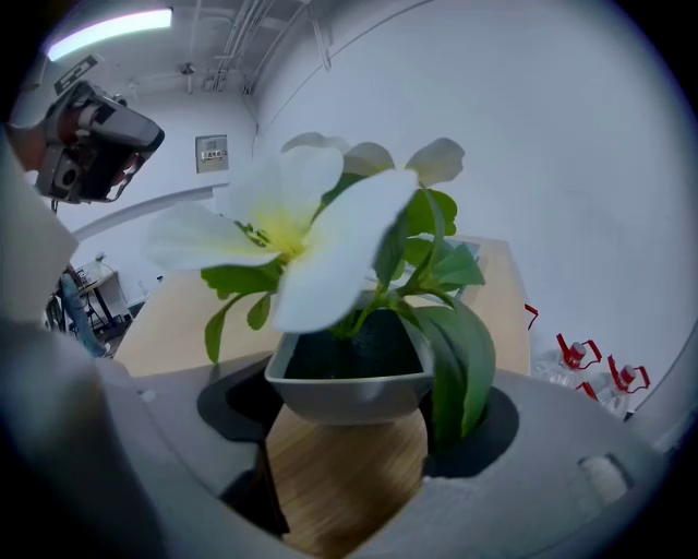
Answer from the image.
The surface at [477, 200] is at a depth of 0.532 m.
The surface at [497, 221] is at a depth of 0.499 m.
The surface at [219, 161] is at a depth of 1.600 m.
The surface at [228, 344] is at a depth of 0.156 m.
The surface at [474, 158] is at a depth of 0.473 m.
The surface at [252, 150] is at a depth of 1.798 m.
